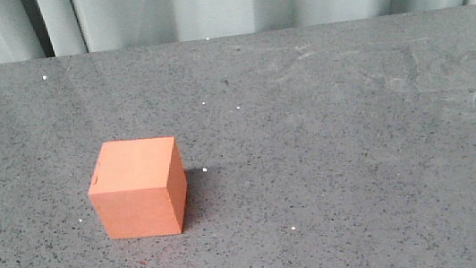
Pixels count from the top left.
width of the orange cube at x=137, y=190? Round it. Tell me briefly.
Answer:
The orange cube at x=137, y=190: about 3 inches.
